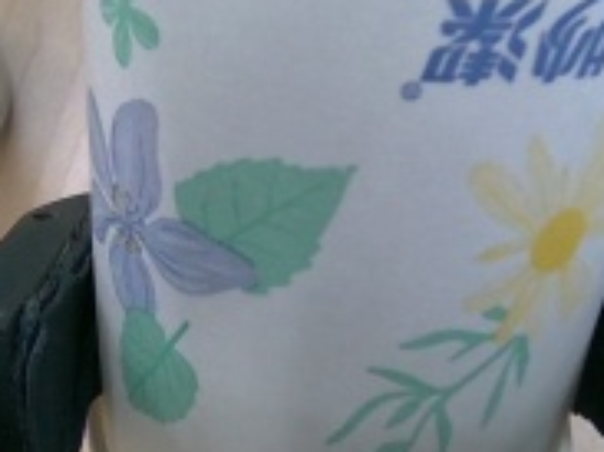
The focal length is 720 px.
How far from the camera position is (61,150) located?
216 millimetres

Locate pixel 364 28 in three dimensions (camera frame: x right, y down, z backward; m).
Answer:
(0.005, -0.015, -0.053)

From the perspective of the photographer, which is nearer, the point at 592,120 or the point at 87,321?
the point at 592,120

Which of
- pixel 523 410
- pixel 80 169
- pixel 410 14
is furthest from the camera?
pixel 80 169

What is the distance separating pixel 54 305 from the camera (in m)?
0.08

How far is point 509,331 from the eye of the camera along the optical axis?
0.07 metres

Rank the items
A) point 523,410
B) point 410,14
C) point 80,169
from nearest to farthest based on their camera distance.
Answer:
point 410,14, point 523,410, point 80,169

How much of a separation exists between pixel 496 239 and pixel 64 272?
0.156ft

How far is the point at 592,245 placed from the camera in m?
0.07

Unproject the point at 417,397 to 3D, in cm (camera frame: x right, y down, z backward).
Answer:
(1.1, 1.7, -7.0)

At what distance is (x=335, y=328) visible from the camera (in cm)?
6.6

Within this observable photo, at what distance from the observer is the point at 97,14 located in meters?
0.06

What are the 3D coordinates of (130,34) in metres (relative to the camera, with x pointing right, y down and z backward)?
(-0.015, -0.016, -0.061)

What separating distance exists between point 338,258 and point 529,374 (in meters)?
0.03

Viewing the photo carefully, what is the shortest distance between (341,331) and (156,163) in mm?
23

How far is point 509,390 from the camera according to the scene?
74mm

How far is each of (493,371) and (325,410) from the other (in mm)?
17

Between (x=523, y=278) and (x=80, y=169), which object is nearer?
(x=523, y=278)

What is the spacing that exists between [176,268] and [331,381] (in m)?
0.02

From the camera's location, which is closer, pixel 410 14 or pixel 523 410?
pixel 410 14

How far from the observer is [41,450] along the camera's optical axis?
7.4 centimetres

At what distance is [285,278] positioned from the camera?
6.4 cm

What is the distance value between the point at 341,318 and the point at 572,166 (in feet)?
0.08
